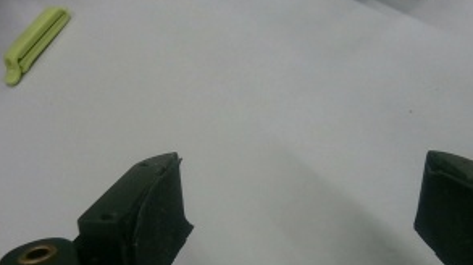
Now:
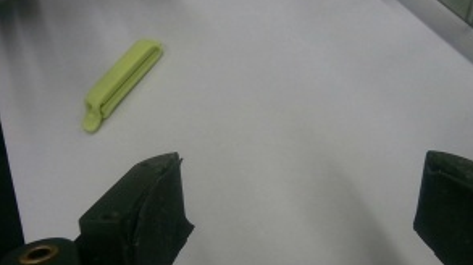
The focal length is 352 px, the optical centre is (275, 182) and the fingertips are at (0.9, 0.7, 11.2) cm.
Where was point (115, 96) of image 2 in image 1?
[32, 51]
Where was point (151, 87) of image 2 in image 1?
[63, 42]
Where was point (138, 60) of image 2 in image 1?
[48, 20]
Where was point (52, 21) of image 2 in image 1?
out of view
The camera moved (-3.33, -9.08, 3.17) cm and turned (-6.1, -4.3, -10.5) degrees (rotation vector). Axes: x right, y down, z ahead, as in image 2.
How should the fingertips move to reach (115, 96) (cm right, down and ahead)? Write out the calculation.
Match in image 1: (32, 51)
Lens distortion: small
Without the rotation = (32, 51) rotated by (6.1, 4.3, 10.5) degrees = (89, -27)
Parallax in y = -27 - 96 = -123 px
Pixels from centre = -27 - 182 = -209 px
Depth = (focal length × move down - pixels from centre × move ahead) / parallax = (352 × (-9.08) - (-209) × 3.17) / (-123) = (-3196.16 - (-662.53)) / (-123) = -2533.63 / (-123) = 20.6 cm
Right of the camera = (x - centre x) × depth / focal length = (115 - 275) × 20.6 / 352 = -9.4 cm
Down from the camera = (y - centre y) × depth / focal length = (96 - 182) × 20.6 / 352 = -5.0 cm
From the fingertips = (right, down, depth) - fingertips = (-9.4, -5.0, 20.6) - (0.9, 0.7, 11.2) = (-10.3, -5.7, 9.4) cm
Would the fingertips close on that exact spot? no
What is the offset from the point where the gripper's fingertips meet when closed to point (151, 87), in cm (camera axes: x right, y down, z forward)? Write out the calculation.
Match in image 1: (63, 42)
Lens distortion: small
Without the rotation = (63, 42) rotated by (6.1, 4.3, 10.5) degrees = (119, -32)
Parallax in y = -32 - 87 = -119 px
Pixels from centre = -32 - 182 = -214 px
Depth = (focal length × move down - pixels from centre × move ahead) / parallax = (352 × (-9.08) - (-214) × 3.17) / (-119) = (-3196.16 - (-678.38)) / (-119) = -2517.78 / (-119) = 21.2 cm
Right of the camera = (x - centre x) × depth / focal length = (151 - 275) × 21.2 / 352 = -7.5 cm
Down from the camera = (y - centre y) × depth / focal length = (87 - 182) × 21.2 / 352 = -5.7 cm
From the fingertips = (right, down, depth) - fingertips = (-7.5, -5.7, 21.2) - (0.9, 0.7, 11.2) = (-8.4, -6.4, 10.0) cm
Would the fingertips close on that exact spot? no
